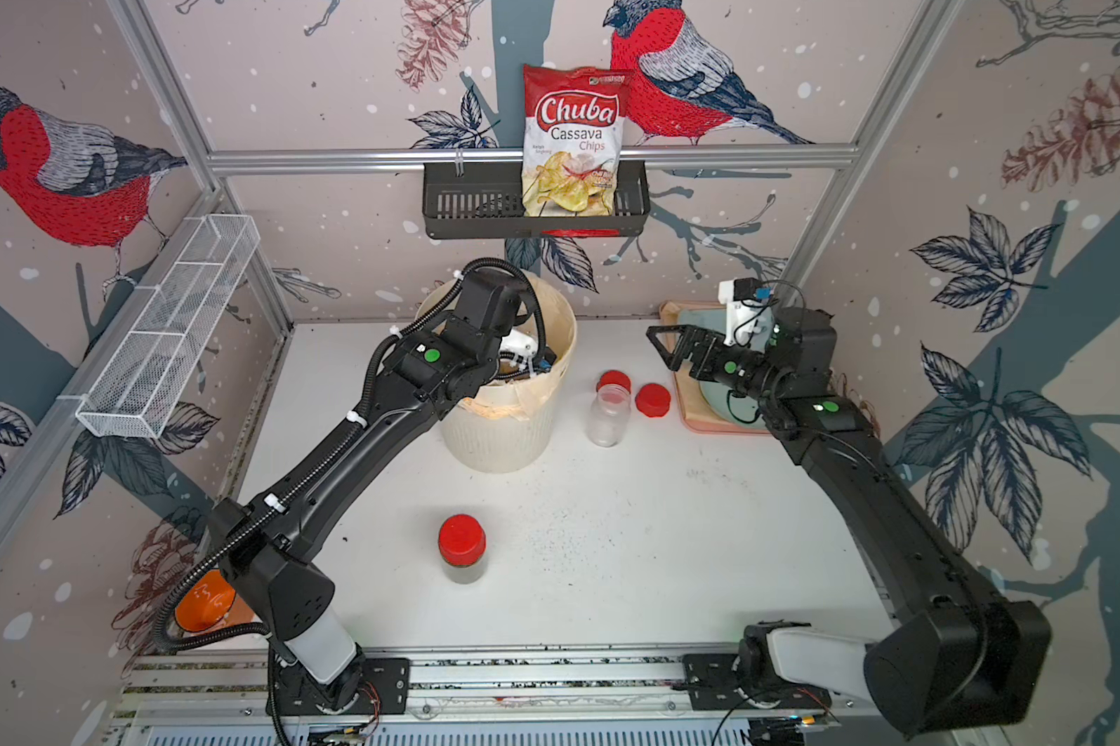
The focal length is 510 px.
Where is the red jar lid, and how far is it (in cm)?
(615, 376), 113.2 cm
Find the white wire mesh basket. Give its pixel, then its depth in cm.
(168, 319), 81.1 cm
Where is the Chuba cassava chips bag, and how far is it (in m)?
(572, 116), 0.858 m
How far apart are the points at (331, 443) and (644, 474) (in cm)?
68.5
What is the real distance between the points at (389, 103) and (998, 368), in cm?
103.2
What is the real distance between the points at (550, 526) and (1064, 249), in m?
0.79
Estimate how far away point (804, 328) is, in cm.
56.6
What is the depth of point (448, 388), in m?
0.51
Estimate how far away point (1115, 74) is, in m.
0.57
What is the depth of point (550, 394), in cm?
77.8
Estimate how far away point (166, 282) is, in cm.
80.4
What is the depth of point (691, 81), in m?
0.89
